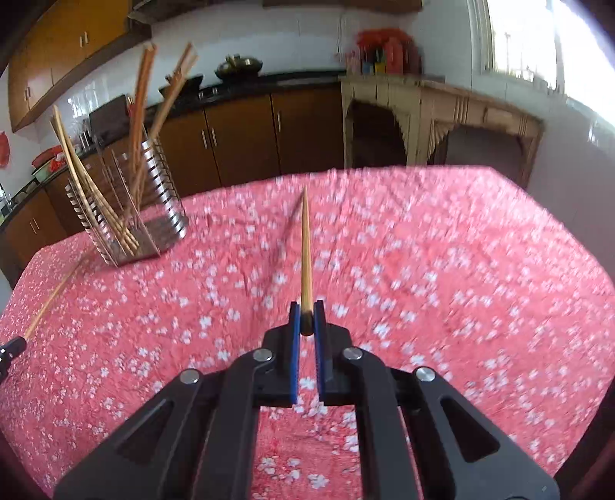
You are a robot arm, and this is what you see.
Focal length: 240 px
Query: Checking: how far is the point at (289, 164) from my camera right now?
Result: 134.0 centimeters
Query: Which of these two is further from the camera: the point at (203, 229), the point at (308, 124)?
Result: The point at (308, 124)
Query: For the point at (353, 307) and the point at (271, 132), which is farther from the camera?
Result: The point at (271, 132)
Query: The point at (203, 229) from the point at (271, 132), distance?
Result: 110.5 centimeters
